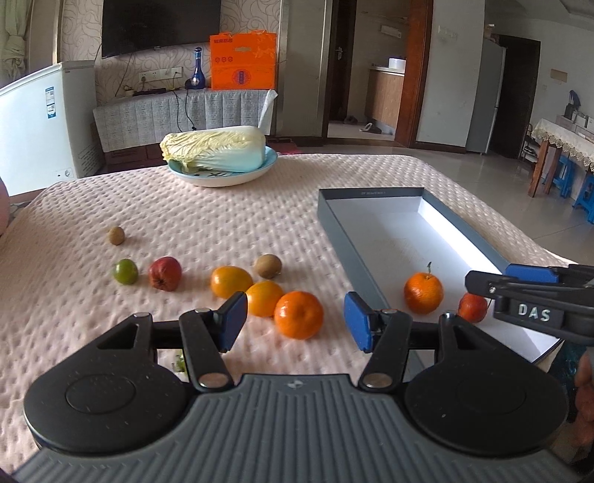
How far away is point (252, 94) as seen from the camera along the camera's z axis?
1.541 metres

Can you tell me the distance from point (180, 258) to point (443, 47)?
292.3 centimetres

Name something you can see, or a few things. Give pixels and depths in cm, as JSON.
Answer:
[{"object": "yellow-orange fruit", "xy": [264, 298], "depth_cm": 22.3}, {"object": "quilted cloth", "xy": [208, 223], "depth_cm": 35.6}, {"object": "stemmed orange", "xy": [423, 292], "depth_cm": 22.3}, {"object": "box", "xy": [336, 230], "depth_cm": 29.7}, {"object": "kiwi", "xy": [267, 266], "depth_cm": 26.6}]

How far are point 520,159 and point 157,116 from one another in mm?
4529

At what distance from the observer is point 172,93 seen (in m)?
1.484

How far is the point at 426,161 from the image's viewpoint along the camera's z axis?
2296mm

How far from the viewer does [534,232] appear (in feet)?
4.608

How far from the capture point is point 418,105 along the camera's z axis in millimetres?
2287

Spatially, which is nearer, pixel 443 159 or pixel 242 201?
pixel 242 201

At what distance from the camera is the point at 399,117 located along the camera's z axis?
2555mm

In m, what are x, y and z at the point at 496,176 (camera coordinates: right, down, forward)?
(2.052, -0.579, 2.258)

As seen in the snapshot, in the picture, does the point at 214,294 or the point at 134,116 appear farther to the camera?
the point at 134,116

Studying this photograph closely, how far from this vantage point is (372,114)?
10.651 feet

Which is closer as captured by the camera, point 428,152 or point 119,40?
point 119,40

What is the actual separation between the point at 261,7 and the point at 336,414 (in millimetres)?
2287

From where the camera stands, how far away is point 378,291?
206 millimetres

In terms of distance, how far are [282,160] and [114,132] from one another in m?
1.524

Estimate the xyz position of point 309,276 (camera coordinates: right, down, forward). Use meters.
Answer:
(0.013, 0.044, 0.281)
